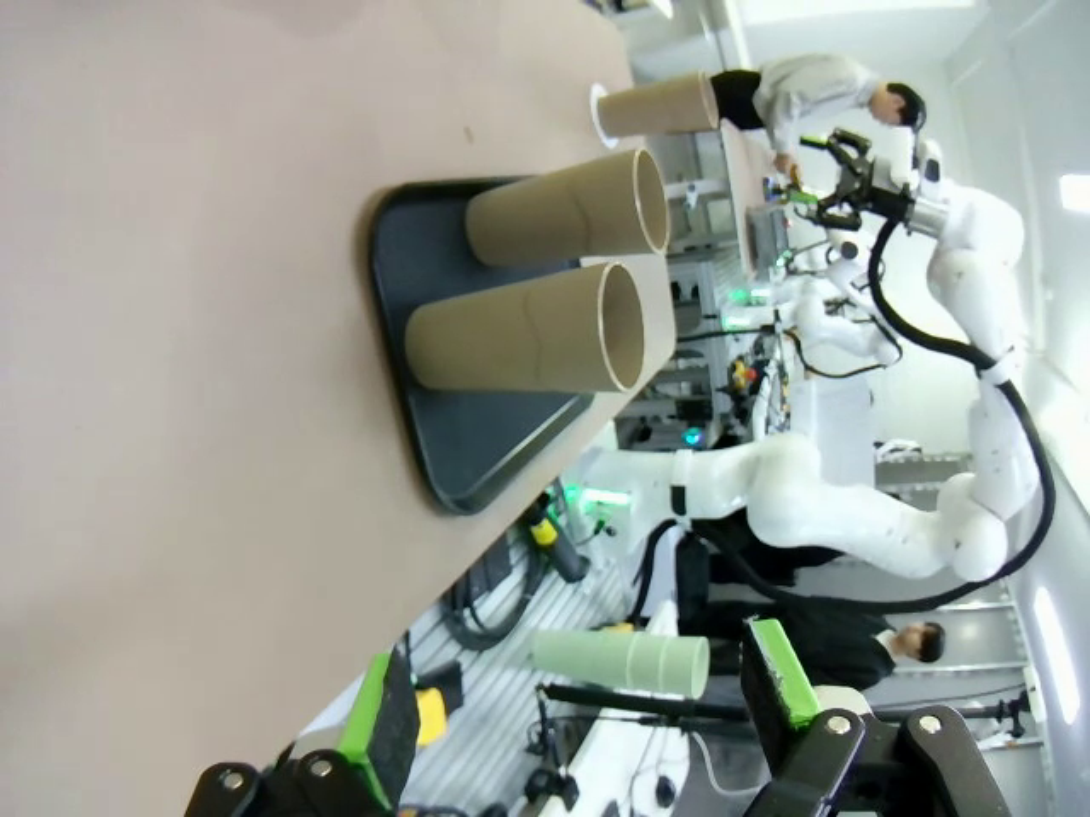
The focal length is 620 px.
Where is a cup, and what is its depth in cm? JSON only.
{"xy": [603, 205], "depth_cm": 44.2}
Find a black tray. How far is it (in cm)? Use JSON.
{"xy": [474, 438], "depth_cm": 51.6}
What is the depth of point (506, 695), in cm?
82.1
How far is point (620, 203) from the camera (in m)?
0.435
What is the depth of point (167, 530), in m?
0.270
